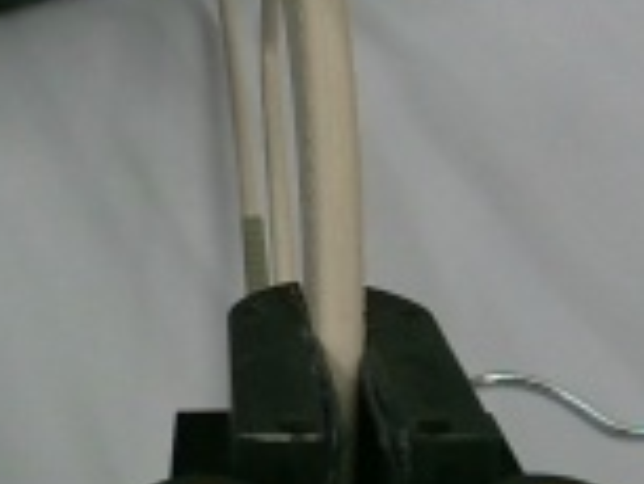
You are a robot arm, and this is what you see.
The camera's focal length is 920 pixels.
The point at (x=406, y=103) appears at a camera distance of 31cm.
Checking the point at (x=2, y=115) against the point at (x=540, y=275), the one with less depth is the point at (x=540, y=275).
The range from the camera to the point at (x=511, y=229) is 28cm.
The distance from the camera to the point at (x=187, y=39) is 34cm.
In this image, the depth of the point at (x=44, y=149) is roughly 30cm.
